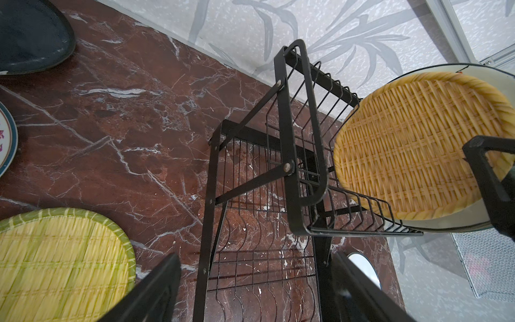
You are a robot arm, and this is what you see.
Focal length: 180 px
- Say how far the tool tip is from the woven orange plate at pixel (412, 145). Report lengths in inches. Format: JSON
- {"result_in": 10.3}
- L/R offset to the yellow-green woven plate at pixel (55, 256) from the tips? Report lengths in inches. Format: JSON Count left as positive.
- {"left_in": 9.8}
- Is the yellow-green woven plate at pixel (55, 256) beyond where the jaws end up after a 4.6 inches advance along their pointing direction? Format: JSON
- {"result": false}
